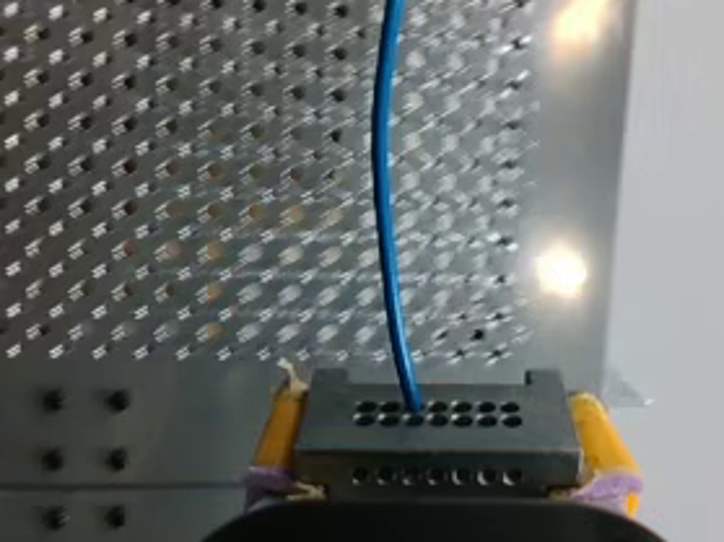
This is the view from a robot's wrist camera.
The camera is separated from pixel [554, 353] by 41.2 centimeters.
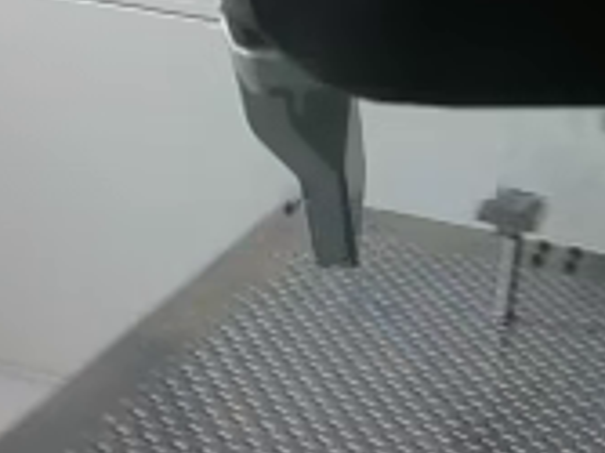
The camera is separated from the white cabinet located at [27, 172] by 182.2 centimeters.
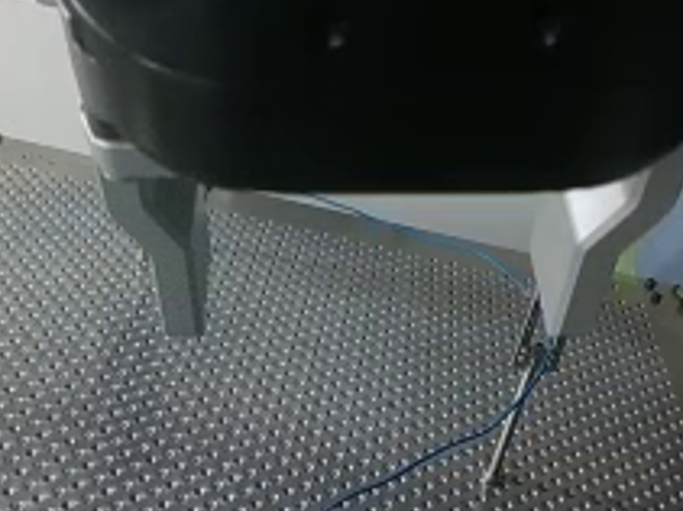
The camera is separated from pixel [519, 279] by 104.6 centimeters.
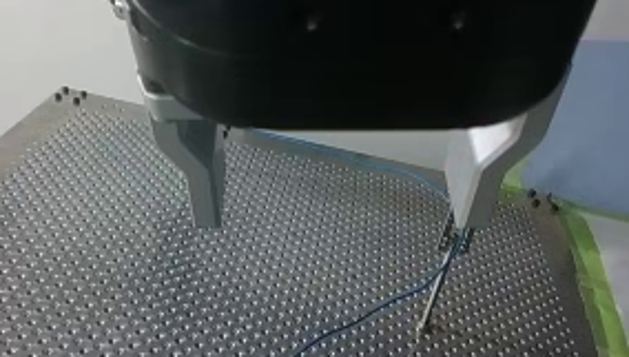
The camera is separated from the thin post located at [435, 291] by 72.6 centimeters.
